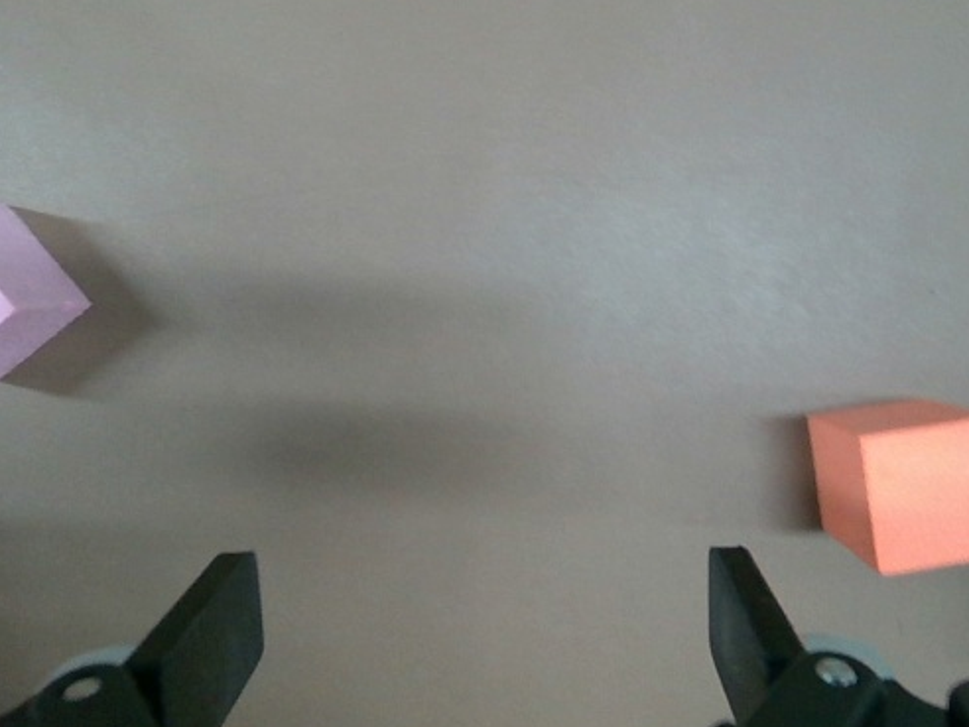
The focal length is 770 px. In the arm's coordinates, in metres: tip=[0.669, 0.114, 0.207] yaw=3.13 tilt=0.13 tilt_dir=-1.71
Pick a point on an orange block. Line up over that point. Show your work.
Orange block: pixel (912, 481)
Going straight down, the gripper lands at: (503, 407)
Offset right in the image ≈ 0.173 m
Offset up in the image ≈ -0.026 m
Image right, in the arm's axes = (cos(yaw), sin(yaw)) = (cos(3.13), sin(3.13)) = (-1.000, 0.012)
Image up, in the arm's axes = (-sin(yaw), cos(yaw)) = (-0.012, -1.000)
Move = offset right × image right + offset up × image up = 0.173 × (-1.000, 0.012) + (-0.026) × (-0.012, -1.000) = (-0.173, 0.028) m
Goal = tip + move = (0.669, 0.114) + (-0.173, 0.028) = (0.496, 0.142) m
Length of the move = √((-0.173)² + 0.028²) = 0.175 m
Lined up already (within 0.02 m)? 0.175 ≥ 0.02, so no
